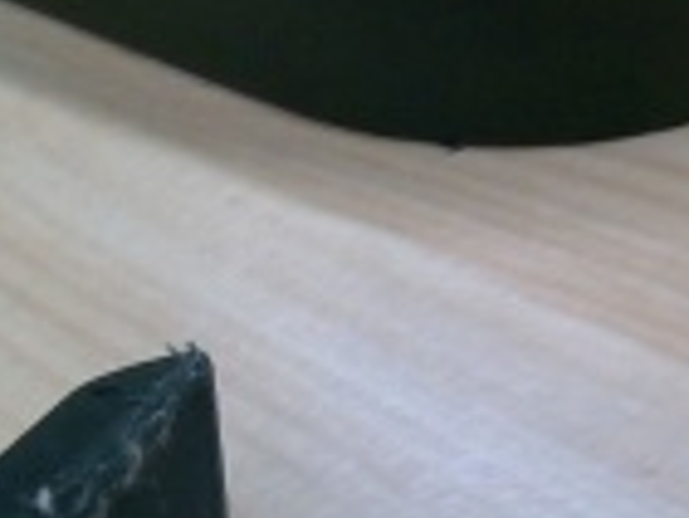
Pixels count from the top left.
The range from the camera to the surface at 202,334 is 14.3 cm.
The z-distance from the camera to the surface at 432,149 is 16.2 cm.
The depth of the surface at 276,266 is 15.0 cm.
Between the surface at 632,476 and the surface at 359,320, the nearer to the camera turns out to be the surface at 632,476.
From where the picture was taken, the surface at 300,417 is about 13.3 cm away.
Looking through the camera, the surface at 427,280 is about 14.6 cm away.
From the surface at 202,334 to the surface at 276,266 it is 1.4 cm.
